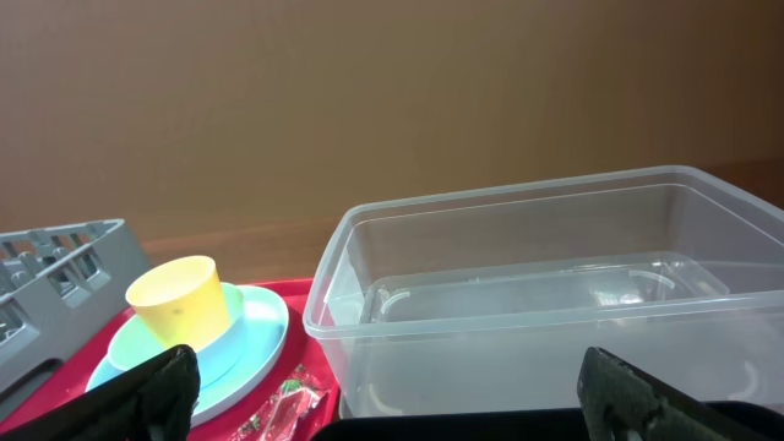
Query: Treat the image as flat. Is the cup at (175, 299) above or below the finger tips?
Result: Above.
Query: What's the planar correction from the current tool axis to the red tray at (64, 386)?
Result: Left: 0.316 m, down: 0.235 m.
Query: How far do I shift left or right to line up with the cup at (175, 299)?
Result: Left: 0.174 m.
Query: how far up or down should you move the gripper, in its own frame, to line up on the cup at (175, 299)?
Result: Down: 0.121 m.
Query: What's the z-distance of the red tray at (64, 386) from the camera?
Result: 0.382 m.
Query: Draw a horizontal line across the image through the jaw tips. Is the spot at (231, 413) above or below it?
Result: Below.
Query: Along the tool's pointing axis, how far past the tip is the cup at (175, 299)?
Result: 0.192 m.
